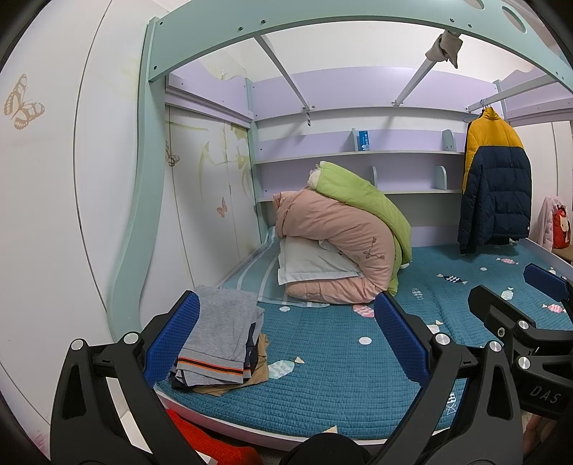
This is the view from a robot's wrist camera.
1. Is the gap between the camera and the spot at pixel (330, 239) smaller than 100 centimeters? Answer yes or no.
Yes
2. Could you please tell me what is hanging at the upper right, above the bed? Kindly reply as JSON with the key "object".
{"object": "jacket"}
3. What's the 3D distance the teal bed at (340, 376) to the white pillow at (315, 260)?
About 46.5 centimeters
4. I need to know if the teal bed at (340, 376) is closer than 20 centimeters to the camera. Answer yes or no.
No
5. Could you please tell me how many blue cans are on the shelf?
There is one blue can on the shelf.
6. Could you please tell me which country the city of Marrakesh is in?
Morocco
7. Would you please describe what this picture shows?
A robot gripper's view of a bed with a teal cover, holding folded fabrics and bedding, with lilac shelves behind it and a pale green frame around it.
